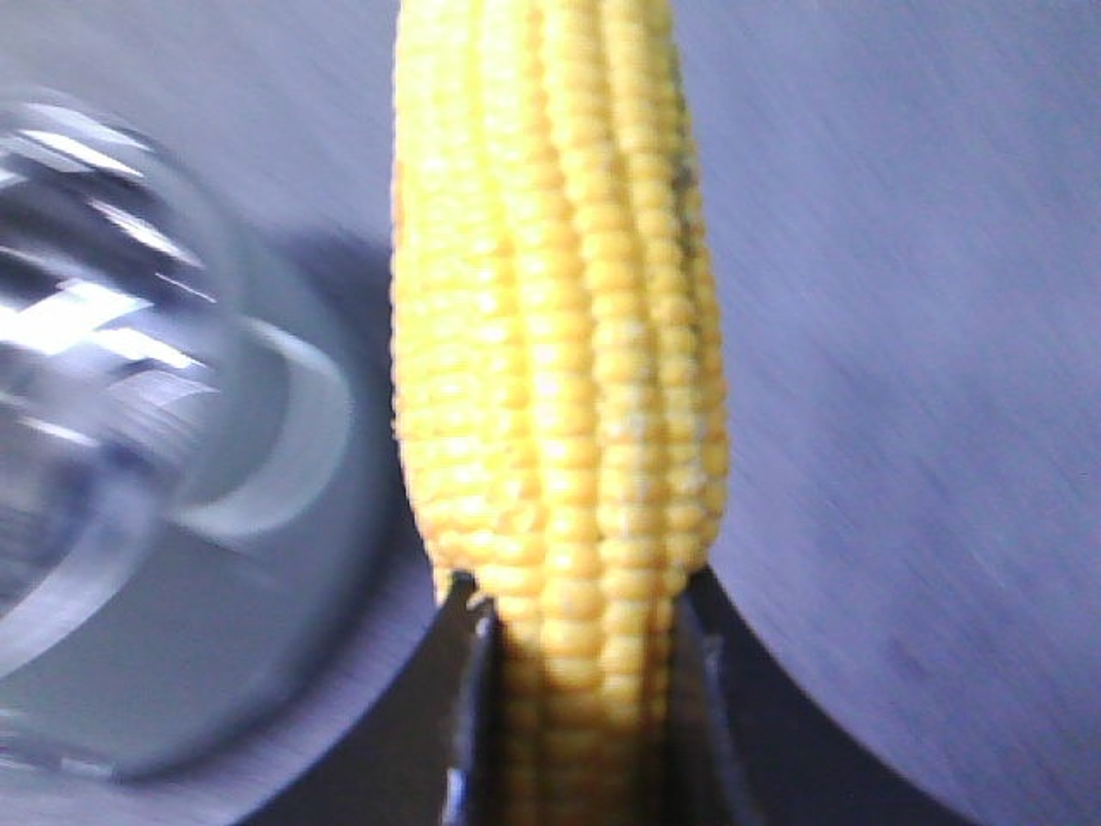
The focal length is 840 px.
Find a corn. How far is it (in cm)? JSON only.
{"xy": [559, 400], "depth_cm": 9.3}
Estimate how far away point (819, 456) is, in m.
0.363
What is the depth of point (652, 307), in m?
0.097
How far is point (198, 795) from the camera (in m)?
0.361
